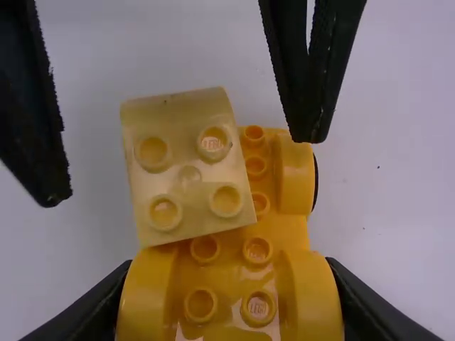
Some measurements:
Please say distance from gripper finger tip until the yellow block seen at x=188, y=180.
40 mm
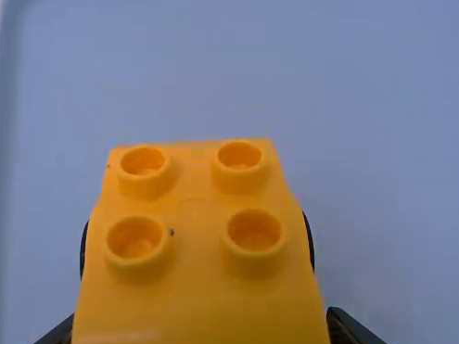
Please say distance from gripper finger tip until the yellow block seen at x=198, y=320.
39 mm
